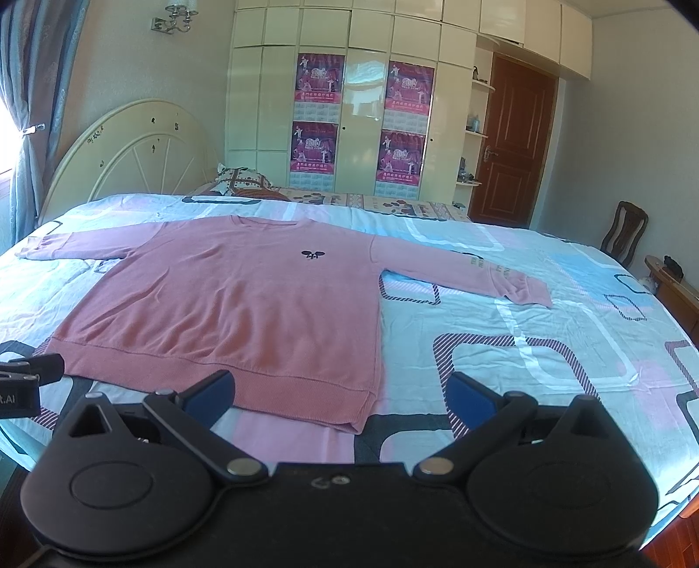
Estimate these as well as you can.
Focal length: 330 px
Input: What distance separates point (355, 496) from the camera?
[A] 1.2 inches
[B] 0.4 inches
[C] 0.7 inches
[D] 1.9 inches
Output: [D]
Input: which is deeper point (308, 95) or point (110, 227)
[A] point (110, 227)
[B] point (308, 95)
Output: [B]
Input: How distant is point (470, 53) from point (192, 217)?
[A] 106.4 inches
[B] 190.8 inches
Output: [A]
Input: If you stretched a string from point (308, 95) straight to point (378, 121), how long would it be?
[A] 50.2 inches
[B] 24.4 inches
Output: [B]
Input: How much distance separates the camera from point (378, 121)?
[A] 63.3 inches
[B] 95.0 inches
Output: [B]
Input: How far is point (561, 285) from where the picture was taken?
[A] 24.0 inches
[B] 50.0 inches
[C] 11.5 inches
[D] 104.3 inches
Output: [A]
